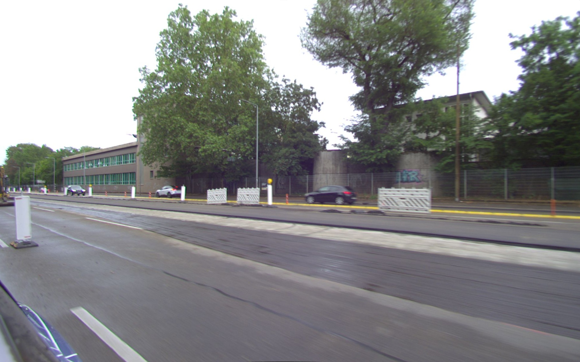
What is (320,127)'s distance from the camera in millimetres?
37779

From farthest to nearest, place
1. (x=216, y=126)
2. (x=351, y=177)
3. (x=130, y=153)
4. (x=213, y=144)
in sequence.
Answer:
1. (x=130, y=153)
2. (x=216, y=126)
3. (x=213, y=144)
4. (x=351, y=177)

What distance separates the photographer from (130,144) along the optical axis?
207 feet

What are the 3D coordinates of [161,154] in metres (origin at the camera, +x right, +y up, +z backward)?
(-18.78, 3.72, -45.53)

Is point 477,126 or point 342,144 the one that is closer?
point 477,126

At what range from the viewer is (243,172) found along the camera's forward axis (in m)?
40.5

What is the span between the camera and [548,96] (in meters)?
19.1

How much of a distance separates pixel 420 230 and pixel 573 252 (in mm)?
3088

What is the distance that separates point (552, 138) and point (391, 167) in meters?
11.8

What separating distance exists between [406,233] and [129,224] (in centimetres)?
1022

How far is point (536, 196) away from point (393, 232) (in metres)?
19.9

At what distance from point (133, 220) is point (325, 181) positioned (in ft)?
71.9

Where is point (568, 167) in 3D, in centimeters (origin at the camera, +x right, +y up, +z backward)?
(1872, 77, -1992)

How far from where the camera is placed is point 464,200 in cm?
2277

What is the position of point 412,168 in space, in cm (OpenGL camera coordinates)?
(1101, 99, -2619)

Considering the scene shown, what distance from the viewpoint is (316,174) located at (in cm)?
3357

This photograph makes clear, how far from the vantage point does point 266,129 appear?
1500 inches

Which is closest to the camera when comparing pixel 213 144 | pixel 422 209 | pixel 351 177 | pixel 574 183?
pixel 422 209

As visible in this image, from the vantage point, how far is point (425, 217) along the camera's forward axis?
10901mm

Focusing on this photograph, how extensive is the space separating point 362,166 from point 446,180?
7.37 metres

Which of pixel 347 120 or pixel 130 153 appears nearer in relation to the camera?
pixel 347 120

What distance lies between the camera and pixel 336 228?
9.69 m

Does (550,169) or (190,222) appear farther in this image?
(550,169)
